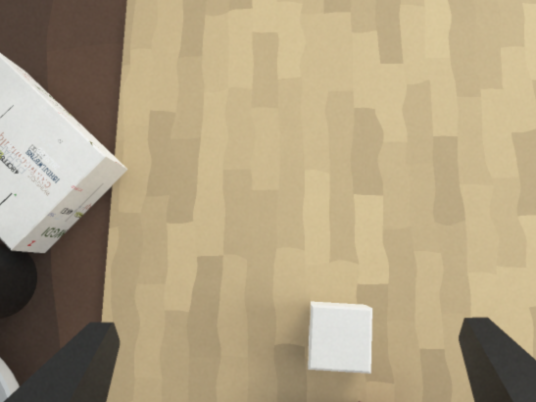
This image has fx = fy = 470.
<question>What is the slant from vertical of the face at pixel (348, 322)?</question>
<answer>90 deg</answer>
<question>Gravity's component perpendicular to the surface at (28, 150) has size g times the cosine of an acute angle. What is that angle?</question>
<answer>0 deg</answer>
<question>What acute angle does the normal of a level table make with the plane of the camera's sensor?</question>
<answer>80 deg</answer>
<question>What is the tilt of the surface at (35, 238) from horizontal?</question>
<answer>90 deg</answer>
